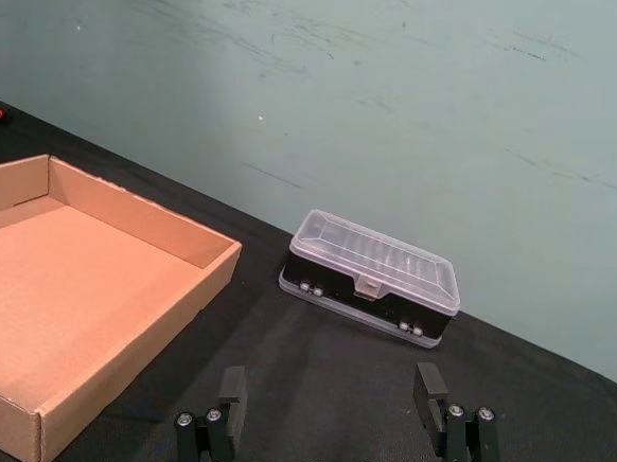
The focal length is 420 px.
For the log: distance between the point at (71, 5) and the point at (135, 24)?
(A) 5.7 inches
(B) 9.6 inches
(A) 5.7 inches
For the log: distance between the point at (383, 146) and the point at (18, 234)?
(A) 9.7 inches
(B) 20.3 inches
(B) 20.3 inches
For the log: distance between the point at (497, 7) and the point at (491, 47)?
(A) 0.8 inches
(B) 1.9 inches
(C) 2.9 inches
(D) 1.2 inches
(B) 1.9 inches
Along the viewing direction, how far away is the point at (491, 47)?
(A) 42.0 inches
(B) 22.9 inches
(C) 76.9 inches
(B) 22.9 inches
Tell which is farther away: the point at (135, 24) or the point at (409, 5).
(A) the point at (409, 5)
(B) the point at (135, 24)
(B) the point at (135, 24)
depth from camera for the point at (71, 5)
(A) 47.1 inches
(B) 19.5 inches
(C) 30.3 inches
(C) 30.3 inches
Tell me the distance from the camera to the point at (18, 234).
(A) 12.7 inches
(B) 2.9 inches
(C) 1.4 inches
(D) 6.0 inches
(A) 12.7 inches
